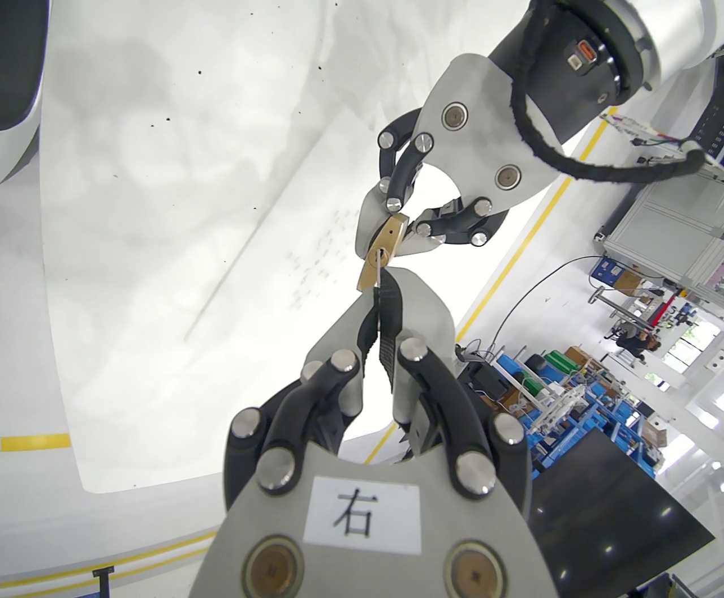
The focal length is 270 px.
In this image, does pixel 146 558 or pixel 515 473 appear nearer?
pixel 515 473

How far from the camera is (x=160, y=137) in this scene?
0.19 metres

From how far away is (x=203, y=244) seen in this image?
9.77 inches

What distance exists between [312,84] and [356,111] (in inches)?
1.78

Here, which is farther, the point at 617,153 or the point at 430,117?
the point at 617,153

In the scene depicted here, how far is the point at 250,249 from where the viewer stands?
0.27 metres

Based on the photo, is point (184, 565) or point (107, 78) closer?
point (107, 78)

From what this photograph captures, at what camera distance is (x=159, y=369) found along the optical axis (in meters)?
0.30

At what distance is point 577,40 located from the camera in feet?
0.35

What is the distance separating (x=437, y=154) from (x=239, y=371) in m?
0.34

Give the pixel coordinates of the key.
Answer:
(378,261)

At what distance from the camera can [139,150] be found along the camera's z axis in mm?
189

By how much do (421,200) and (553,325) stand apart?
418.6 cm

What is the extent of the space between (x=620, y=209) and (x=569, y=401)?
200.4cm

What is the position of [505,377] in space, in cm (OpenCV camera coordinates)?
(150.8, 99.3, 294.1)

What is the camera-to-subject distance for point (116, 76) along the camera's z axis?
6.28 inches

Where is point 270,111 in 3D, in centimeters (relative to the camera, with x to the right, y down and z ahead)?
(-8.1, -14.5, 21.4)

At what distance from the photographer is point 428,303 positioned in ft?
0.33
